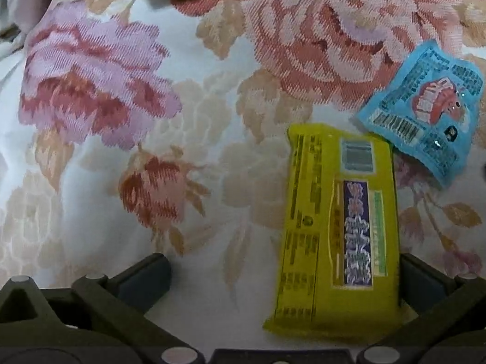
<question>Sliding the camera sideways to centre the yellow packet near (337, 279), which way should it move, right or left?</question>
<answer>right</answer>
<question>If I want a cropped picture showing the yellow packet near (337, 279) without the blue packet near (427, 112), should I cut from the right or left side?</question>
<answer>right</answer>
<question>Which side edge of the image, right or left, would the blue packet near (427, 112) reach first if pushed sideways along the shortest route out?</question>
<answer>right</answer>
